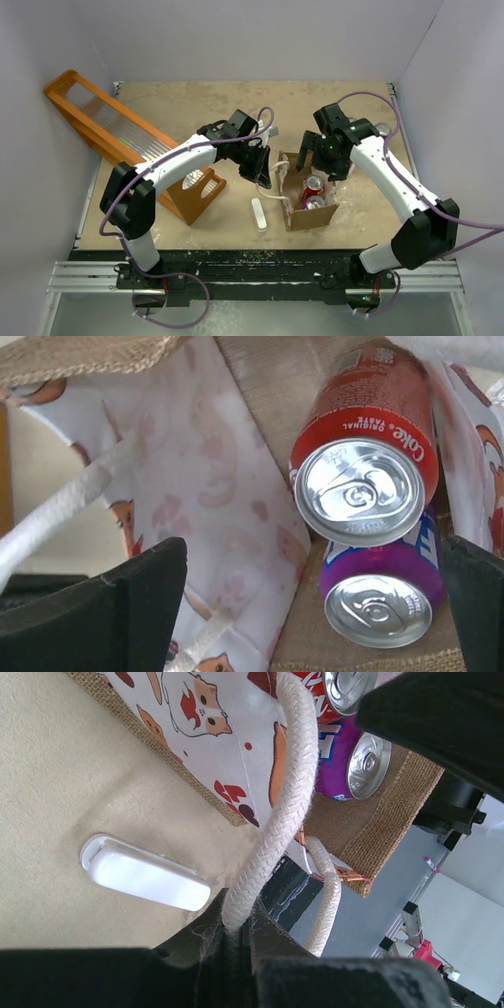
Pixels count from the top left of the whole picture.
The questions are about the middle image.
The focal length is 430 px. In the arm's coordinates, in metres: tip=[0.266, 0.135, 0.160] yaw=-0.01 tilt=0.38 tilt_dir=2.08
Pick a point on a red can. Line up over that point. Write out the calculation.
Red can: at (363, 466)
Spot straight below the gripper: (331, 494)
Gap right in the image ≈ 0.013 m
Gap up in the image ≈ 0.014 m
Image right, in the arm's axes = (cos(yaw), sin(yaw)) = (cos(-0.01), sin(-0.01)) = (1.000, -0.010)
Image up, in the arm's axes = (-sin(yaw), cos(yaw)) = (0.010, 1.000)
Move = gap right × image right + gap up × image up = 0.013 × (1.000, -0.010) + 0.014 × (0.010, 1.000) = (0.013, 0.014) m
Target = tip + move = (0.266, 0.135) + (0.013, 0.014) = (0.279, 0.149) m
Length of the move = √(0.013² + 0.014²) = 0.019 m
Lined up to begin with (within 0.02 m)? 0.019 < 0.02, so yes
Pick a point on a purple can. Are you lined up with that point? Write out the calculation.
Purple can: at (380, 590)
Spot straight below the gripper: (331, 494)
Gap right in the image ≈ 0.024 m
Gap up in the image ≈ -0.054 m
Image right, in the arm's axes = (cos(yaw), sin(yaw)) = (cos(-0.01), sin(-0.01)) = (1.000, -0.010)
Image up, in the arm's axes = (-sin(yaw), cos(yaw)) = (0.010, 1.000)
Move = gap right × image right + gap up × image up = 0.024 × (1.000, -0.010) + (-0.054) × (0.010, 1.000) = (0.023, -0.054) m
Target = tip + move = (0.266, 0.135) + (0.023, -0.054) = (0.289, 0.081) m
Length of the move = √(0.023² + (-0.054)²) = 0.059 m
Lined up (within 0.02 m)? 0.059 ≥ 0.02, so no
